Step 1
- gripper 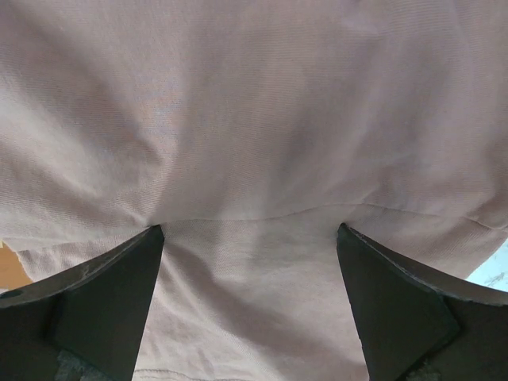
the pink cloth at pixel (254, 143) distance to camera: 12.0cm.
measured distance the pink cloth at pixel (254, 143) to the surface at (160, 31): 5.0cm.
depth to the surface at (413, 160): 12.5cm.
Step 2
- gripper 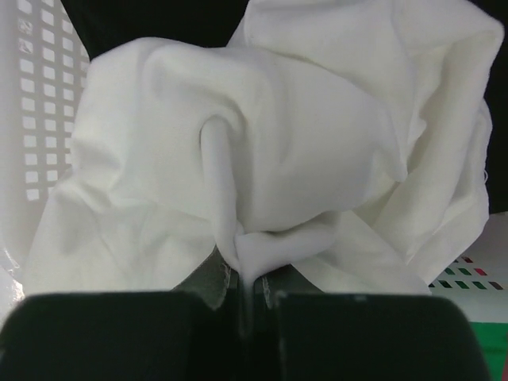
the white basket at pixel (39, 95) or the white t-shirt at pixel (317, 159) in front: The white t-shirt.
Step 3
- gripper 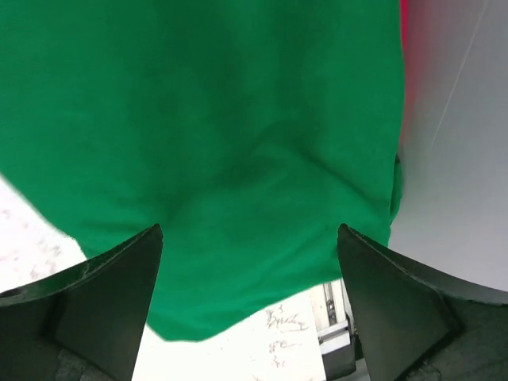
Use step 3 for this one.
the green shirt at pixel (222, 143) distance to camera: 15.5cm.
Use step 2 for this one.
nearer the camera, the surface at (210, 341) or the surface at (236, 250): The surface at (210, 341).
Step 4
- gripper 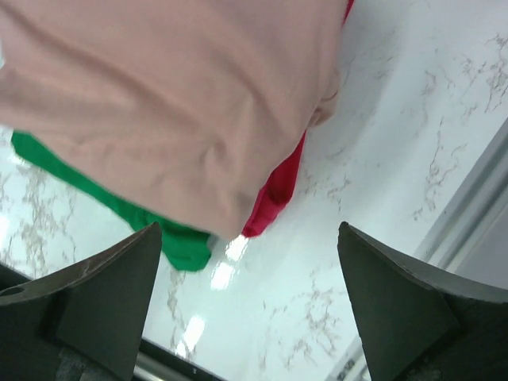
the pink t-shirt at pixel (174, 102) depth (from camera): 19.5cm.
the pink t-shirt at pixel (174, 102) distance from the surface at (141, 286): 11.7cm.
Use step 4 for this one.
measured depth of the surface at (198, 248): 25.7cm.
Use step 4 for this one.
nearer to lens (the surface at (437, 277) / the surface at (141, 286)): The surface at (437, 277).
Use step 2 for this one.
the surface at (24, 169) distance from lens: 17.3cm.
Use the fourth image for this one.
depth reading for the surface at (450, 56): 25.3cm.
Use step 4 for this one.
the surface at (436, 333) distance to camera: 7.2cm.
